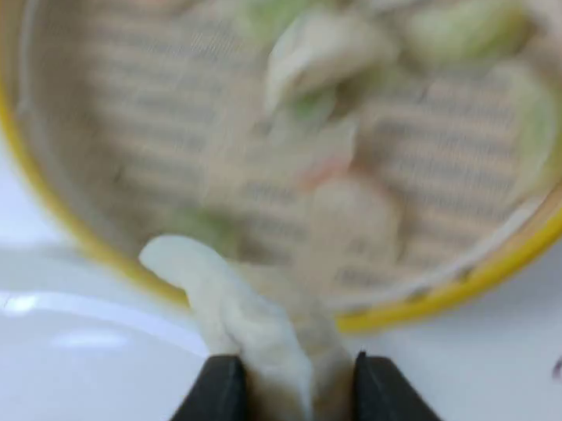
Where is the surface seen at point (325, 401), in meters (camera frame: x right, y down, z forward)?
(0.007, 0.028, 0.104)

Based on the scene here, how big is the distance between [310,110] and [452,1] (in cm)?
6.7

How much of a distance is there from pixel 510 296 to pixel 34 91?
217mm

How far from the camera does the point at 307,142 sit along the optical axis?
27.9 centimetres

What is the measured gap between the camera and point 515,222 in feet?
0.85

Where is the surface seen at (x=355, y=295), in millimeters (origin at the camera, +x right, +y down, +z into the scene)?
(29, 33, 273)

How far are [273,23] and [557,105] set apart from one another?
11.1 cm

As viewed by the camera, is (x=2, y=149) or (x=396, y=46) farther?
(x=2, y=149)

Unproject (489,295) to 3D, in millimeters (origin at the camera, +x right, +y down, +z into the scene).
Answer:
(90, 37, 307)

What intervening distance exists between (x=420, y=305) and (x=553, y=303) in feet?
0.28

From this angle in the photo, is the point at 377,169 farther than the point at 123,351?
No

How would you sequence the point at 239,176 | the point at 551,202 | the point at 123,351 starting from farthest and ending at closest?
the point at 123,351 → the point at 239,176 → the point at 551,202

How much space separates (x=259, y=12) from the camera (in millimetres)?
286

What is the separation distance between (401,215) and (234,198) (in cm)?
6.8

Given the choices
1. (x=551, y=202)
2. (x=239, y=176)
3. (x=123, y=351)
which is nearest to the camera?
(x=551, y=202)

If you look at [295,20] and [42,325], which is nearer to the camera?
[295,20]

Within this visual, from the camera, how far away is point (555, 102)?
0.26 metres

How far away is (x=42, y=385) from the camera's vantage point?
0.34 meters

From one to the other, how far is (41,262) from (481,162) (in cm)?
20.5

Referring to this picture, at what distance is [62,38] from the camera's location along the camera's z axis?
1.010ft

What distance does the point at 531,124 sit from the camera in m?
0.26

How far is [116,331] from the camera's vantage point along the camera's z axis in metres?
0.33

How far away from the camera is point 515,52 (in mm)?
271
